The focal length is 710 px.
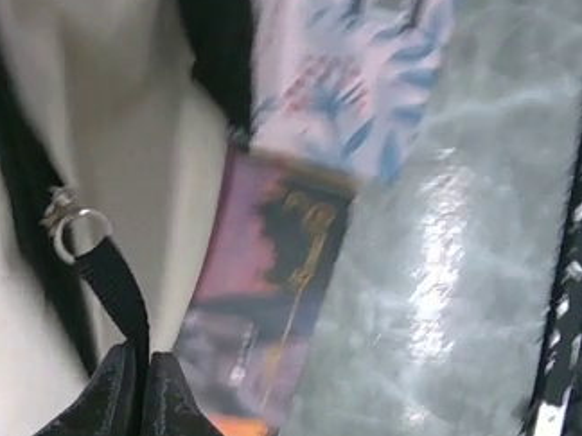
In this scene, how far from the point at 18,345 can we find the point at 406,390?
16.2 centimetres

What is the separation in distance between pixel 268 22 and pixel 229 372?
0.130 metres

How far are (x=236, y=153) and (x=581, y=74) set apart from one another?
128mm

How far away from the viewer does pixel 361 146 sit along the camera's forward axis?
0.250m

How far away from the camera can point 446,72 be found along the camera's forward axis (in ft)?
0.906

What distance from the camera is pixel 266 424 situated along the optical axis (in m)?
0.276

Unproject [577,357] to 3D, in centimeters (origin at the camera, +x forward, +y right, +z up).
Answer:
(29.8, 11.3, -5.7)

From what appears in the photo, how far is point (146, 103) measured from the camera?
0.250 m

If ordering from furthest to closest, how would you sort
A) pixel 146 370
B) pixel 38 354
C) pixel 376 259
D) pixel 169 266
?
pixel 376 259
pixel 169 266
pixel 38 354
pixel 146 370

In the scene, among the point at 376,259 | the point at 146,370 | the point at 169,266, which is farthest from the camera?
the point at 376,259

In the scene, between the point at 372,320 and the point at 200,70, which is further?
the point at 372,320

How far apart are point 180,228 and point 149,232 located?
11 mm

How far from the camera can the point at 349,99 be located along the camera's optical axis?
250 millimetres

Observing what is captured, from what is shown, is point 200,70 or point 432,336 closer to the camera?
point 200,70

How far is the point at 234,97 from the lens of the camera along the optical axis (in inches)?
9.85

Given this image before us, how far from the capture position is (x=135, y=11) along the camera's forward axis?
0.244m

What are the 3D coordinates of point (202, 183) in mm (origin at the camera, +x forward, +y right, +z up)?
(255, -32, 12)

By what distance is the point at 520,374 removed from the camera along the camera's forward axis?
0.300 metres

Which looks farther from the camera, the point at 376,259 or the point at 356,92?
the point at 376,259

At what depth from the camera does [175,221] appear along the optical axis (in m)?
0.254

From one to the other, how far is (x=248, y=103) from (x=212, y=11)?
0.111 ft

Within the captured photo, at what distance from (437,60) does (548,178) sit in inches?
2.78

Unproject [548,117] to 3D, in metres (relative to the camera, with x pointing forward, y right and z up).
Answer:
(0.280, 0.093, 0.036)
